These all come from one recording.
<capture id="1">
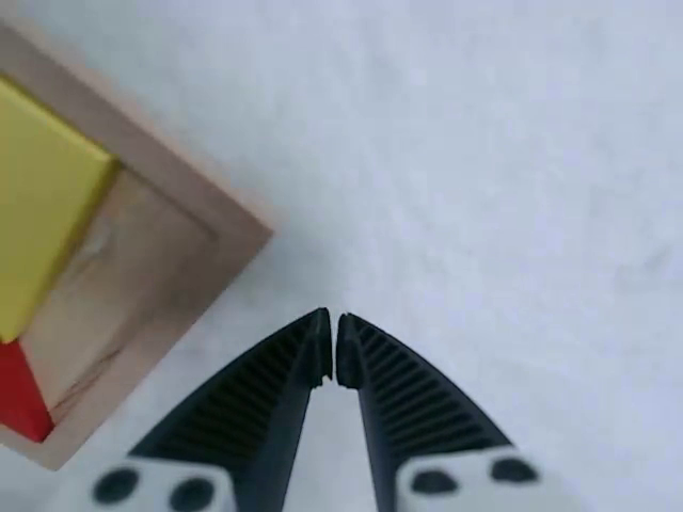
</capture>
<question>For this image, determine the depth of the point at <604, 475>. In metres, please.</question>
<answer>0.166 metres</answer>
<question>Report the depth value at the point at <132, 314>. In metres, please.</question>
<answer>0.139 metres</answer>
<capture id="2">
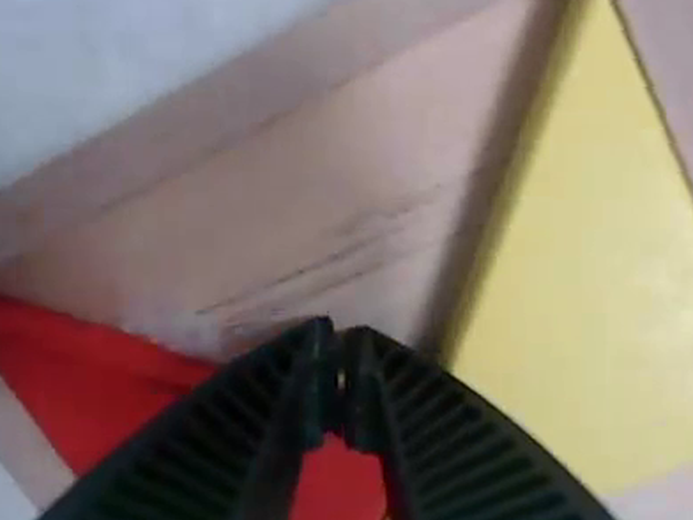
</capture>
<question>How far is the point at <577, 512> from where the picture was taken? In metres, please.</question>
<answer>0.088 metres</answer>
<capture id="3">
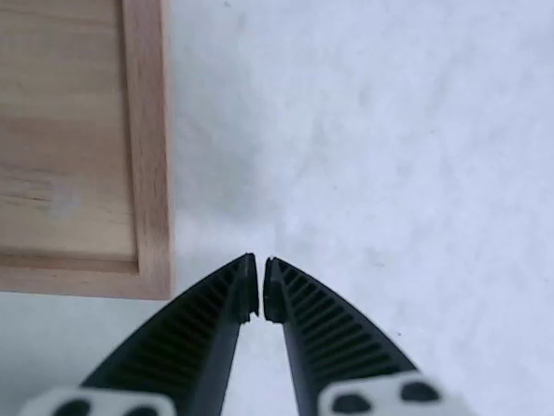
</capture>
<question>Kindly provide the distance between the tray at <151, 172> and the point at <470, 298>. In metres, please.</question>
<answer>0.123 metres</answer>
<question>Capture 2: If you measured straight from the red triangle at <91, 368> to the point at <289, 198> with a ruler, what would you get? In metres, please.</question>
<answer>0.043 metres</answer>
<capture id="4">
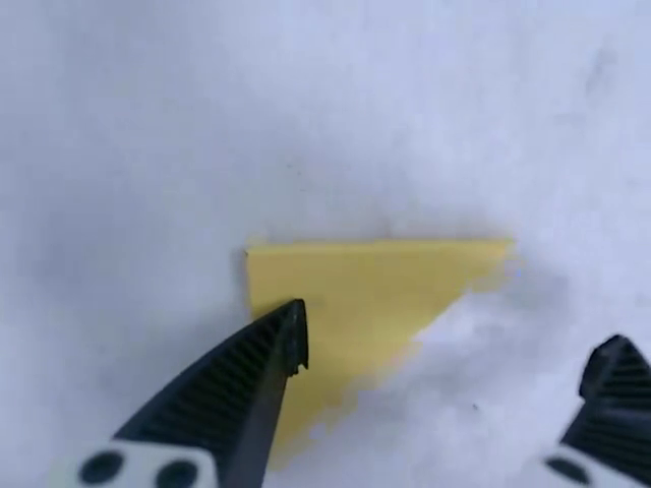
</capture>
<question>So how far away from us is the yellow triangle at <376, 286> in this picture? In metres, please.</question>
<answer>0.138 metres</answer>
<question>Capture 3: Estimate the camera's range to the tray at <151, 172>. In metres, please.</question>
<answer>0.136 metres</answer>
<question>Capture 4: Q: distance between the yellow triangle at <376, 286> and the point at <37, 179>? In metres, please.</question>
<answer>0.100 metres</answer>
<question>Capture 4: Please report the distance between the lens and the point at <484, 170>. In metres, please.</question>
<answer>0.121 metres</answer>
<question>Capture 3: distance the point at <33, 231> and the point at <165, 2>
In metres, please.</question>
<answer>0.089 metres</answer>
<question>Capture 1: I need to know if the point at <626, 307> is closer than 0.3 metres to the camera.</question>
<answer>yep</answer>
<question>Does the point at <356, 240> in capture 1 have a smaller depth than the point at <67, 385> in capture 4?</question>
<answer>yep</answer>
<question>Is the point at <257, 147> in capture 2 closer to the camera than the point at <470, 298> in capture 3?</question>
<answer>yep</answer>
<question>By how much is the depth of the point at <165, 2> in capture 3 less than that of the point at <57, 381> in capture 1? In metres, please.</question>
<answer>0.031 metres</answer>
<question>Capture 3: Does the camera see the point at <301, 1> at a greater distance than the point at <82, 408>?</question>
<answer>yep</answer>
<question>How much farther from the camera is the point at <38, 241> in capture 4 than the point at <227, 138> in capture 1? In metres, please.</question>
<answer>0.022 metres</answer>
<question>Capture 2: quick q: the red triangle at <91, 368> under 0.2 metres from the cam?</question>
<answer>yep</answer>
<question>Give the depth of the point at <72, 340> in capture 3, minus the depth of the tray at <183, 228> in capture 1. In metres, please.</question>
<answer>0.042 metres</answer>
